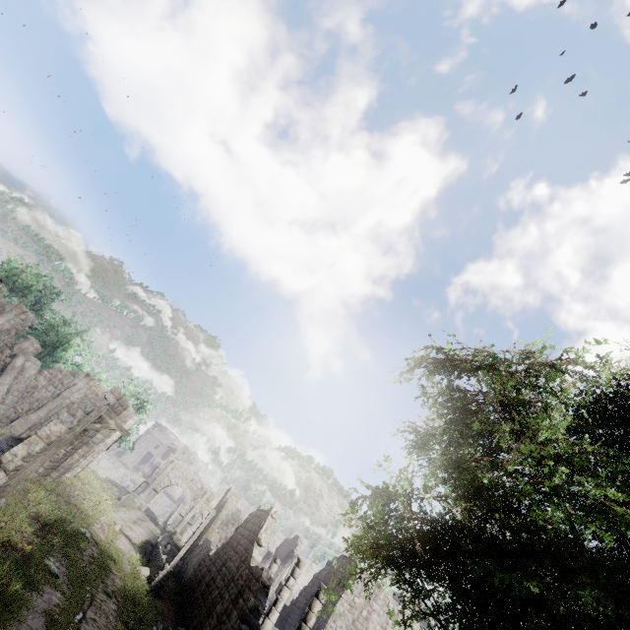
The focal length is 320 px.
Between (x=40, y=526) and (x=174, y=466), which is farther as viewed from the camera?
(x=174, y=466)

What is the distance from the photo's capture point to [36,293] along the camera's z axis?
36812 mm

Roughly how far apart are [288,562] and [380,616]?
13898mm

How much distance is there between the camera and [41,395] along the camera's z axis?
25.3 metres

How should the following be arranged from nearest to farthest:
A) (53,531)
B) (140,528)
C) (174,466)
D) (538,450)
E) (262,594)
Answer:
(538,450), (262,594), (53,531), (140,528), (174,466)

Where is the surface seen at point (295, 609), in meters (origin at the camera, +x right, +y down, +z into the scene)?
(-1.63, 24.98, 26.69)

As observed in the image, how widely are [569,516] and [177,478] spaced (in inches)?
1720

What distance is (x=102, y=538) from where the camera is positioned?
58.2ft

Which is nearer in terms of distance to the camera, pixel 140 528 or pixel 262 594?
pixel 262 594

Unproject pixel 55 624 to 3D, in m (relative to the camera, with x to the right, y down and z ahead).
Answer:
(-7.42, 8.85, 9.01)

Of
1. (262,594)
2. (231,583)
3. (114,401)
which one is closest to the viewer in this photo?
(262,594)

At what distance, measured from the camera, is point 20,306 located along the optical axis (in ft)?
73.3

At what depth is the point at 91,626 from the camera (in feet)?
34.3

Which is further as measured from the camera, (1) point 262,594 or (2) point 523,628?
(1) point 262,594

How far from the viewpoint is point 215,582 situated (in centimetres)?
1773

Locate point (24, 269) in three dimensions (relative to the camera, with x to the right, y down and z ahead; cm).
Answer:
(-3235, -509, 3503)

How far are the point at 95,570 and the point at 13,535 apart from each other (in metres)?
4.90

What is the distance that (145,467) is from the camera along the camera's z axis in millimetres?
68625

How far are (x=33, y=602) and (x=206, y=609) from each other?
997 cm

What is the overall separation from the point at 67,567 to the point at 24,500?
4.69 metres

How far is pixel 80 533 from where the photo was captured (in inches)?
624

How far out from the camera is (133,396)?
33.8 m

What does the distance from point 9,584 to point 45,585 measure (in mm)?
1476
